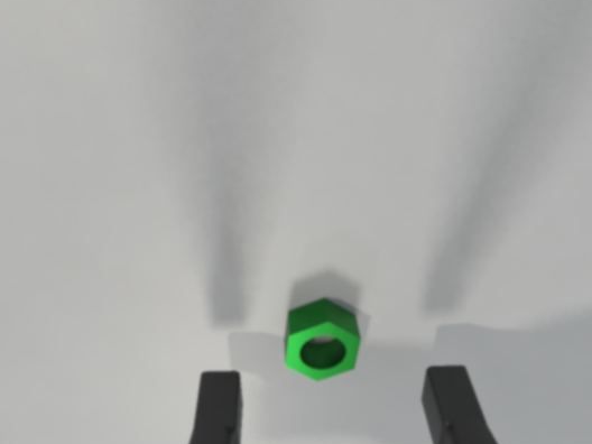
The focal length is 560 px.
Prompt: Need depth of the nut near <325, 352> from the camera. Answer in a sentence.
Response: The distance between the lens and the nut near <325, 352> is 13.4 cm.

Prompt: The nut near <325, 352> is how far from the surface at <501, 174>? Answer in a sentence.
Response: The surface at <501, 174> and the nut near <325, 352> sit about 5.7 cm from each other.

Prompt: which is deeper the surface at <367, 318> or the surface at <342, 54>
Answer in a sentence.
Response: Given the surface at <367, 318> and the surface at <342, 54>, the farther one from the lens is the surface at <367, 318>.

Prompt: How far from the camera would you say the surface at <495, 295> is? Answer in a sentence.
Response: The distance from the camera to the surface at <495, 295> comes out to 13.2 cm.

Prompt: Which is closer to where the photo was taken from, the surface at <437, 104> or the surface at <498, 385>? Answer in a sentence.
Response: Between the surface at <437, 104> and the surface at <498, 385>, the lens is nearest to the surface at <437, 104>.

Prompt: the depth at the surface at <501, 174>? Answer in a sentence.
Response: In camera coordinates, the surface at <501, 174> has a depth of 11.5 cm.

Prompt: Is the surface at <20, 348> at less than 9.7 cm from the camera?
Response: no

